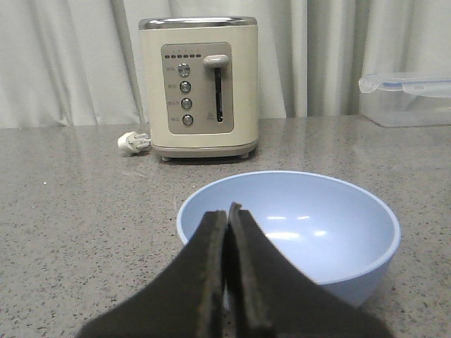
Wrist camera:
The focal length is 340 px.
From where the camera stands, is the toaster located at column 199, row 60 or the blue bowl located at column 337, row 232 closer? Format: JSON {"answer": "blue bowl"}
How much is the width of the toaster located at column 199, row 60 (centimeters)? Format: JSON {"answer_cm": 13.9}
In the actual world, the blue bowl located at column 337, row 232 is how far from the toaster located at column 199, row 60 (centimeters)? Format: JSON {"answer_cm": 25.4}
